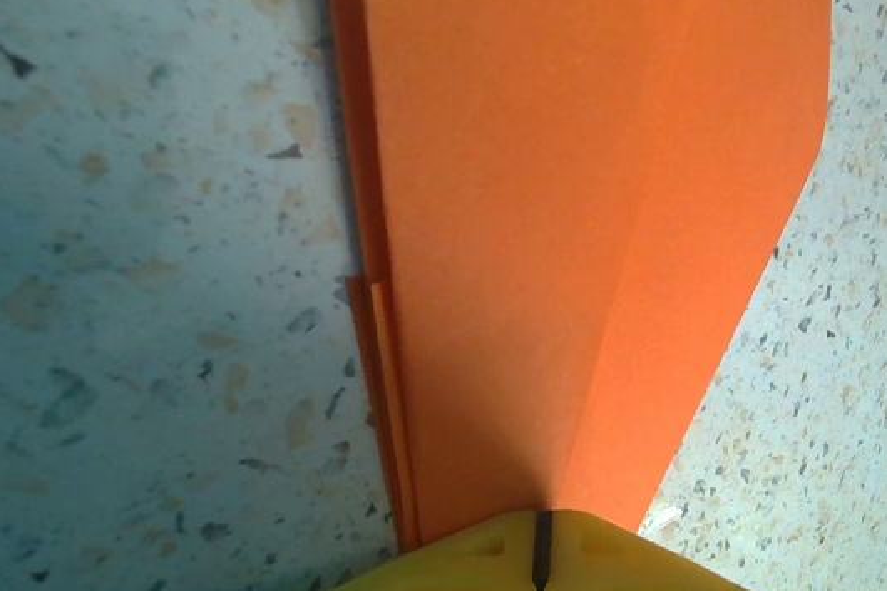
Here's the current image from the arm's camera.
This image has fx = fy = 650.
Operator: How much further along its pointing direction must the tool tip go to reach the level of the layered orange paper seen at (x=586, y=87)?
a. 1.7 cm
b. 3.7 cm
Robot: a
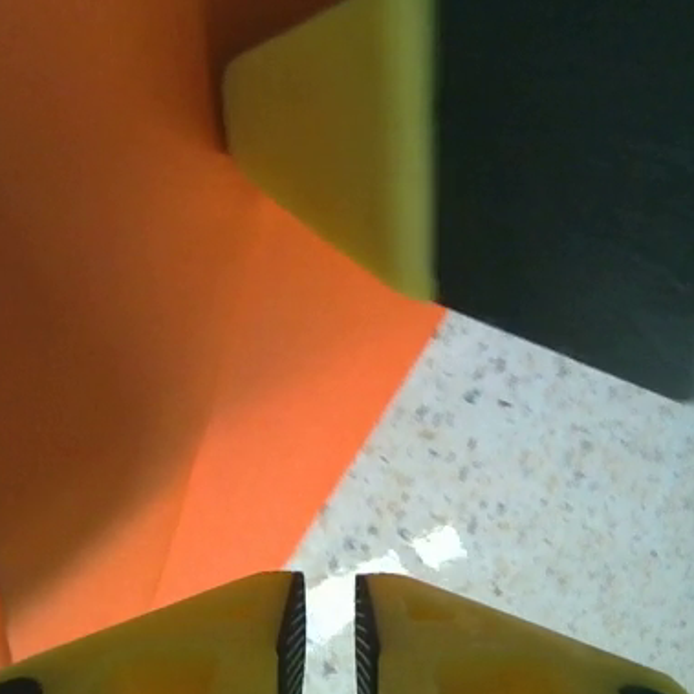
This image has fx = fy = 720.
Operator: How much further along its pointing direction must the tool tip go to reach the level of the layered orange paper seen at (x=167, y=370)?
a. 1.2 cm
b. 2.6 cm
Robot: b
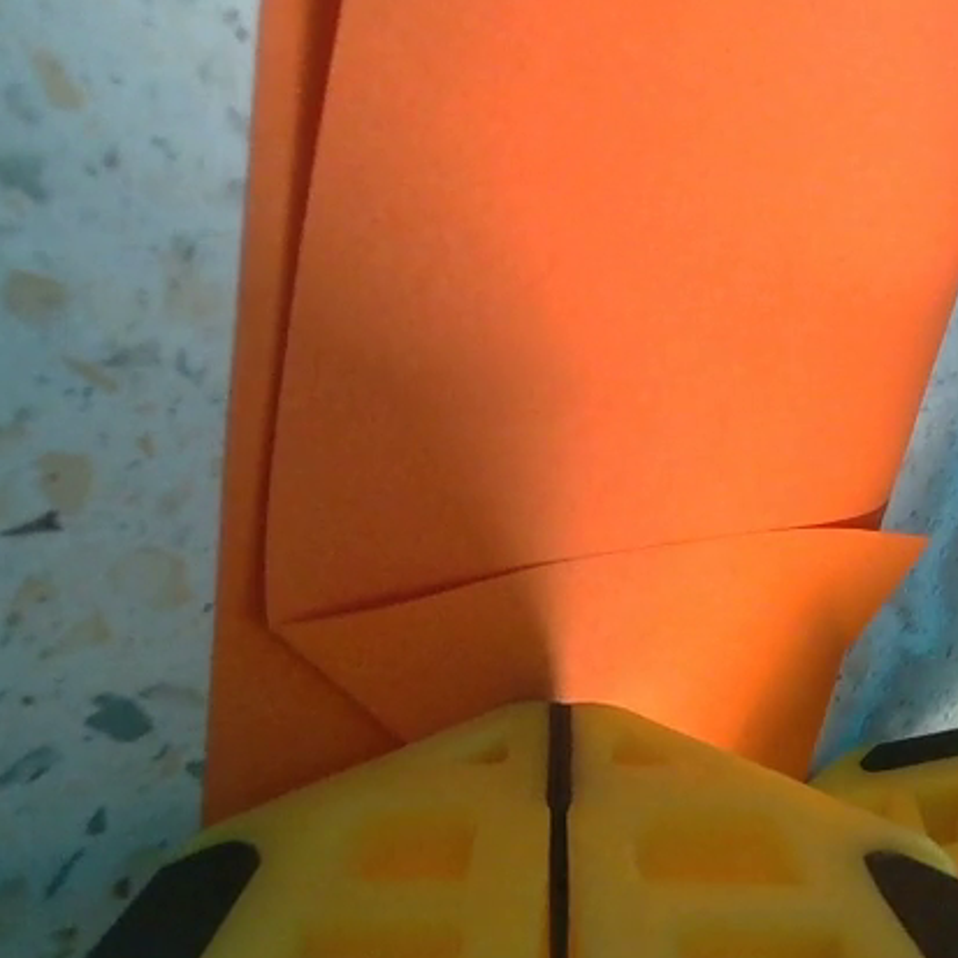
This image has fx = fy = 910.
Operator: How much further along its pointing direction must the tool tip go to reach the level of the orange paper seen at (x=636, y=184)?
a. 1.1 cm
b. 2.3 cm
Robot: a
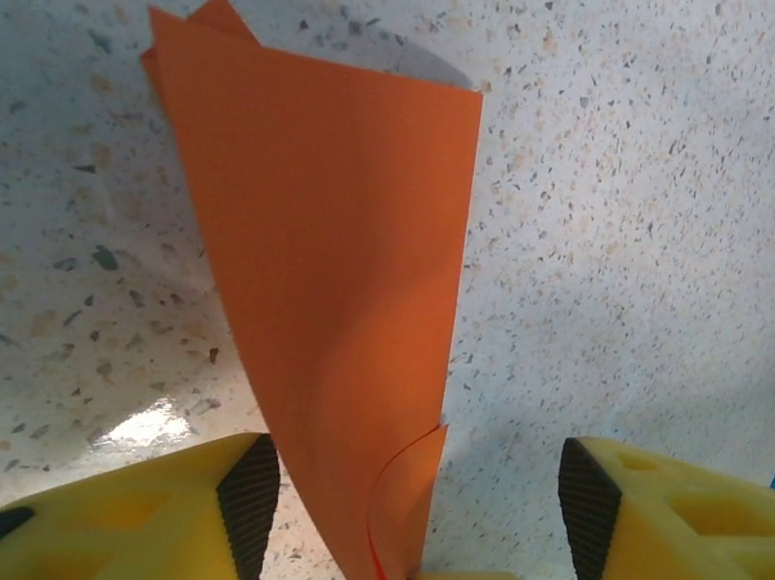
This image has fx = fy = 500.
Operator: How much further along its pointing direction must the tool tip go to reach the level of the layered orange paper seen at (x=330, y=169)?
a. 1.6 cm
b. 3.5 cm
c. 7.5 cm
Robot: b
